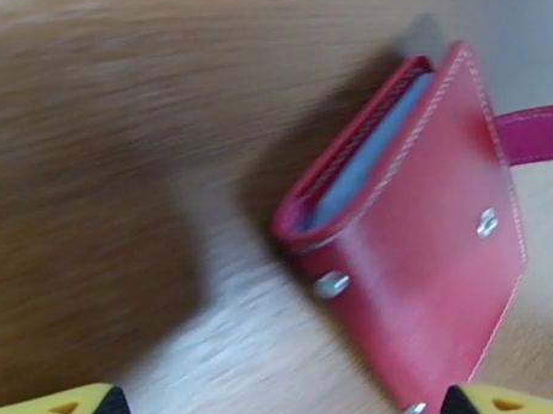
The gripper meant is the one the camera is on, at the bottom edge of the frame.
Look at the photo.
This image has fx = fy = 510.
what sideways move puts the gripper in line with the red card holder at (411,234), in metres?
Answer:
right: 0.027 metres
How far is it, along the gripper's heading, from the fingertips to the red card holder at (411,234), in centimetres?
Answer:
4.4 centimetres
